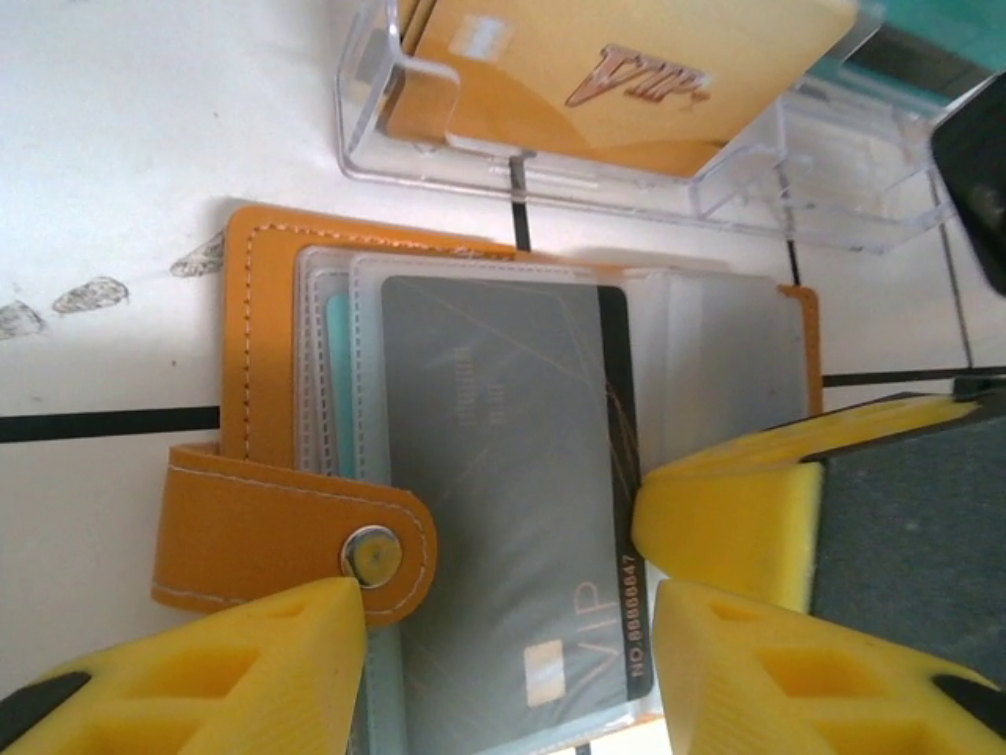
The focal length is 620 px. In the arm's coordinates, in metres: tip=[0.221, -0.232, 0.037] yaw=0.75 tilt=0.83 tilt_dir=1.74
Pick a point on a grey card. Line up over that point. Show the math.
Grey card: at (503, 456)
Spot straight below the gripper: (456, 594)
Offset right in the picture ≈ 0.009 m
Offset up in the picture ≈ 0.024 m
Picture right, in the arm's axes = (cos(yaw), sin(yaw)) = (cos(0.75), sin(0.75)) = (0.732, 0.682)
Picture up, in the arm's axes = (-sin(yaw), cos(yaw)) = (-0.682, 0.732)
Move = offset right · picture right + offset up · picture up = 0.009 · (0.732, 0.682) + 0.024 · (-0.682, 0.732) = (-0.010, 0.024) m
New position = tip + move = (0.221, -0.232) + (-0.010, 0.024) = (0.211, -0.208) m
Distance to move = √((-0.010)² + 0.024²) = 0.026 m
Lined up to begin with (within 0.02 m)? 0.026 ≥ 0.02, so no
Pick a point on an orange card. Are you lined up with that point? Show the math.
Orange card: at (613, 63)
Spot straight below the gripper: (456, 594)
Offset right in the picture ≈ 0.022 m
Offset up in the picture ≈ 0.100 m
Picture right, in the arm's axes = (cos(yaw), sin(yaw)) = (cos(0.75), sin(0.75)) = (0.732, 0.682)
Picture up, in the arm's axes = (-sin(yaw), cos(yaw)) = (-0.682, 0.732)
Move = offset right · picture right + offset up · picture up = 0.022 · (0.732, 0.682) + 0.100 · (-0.682, 0.732) = (-0.052, 0.088) m
New position = tip + move = (0.221, -0.232) + (-0.052, 0.088) = (0.169, -0.144) m
Distance to move = √((-0.052)² + 0.088²) = 0.102 m
Lined up (within 0.02 m)? 0.102 ≥ 0.02, so no
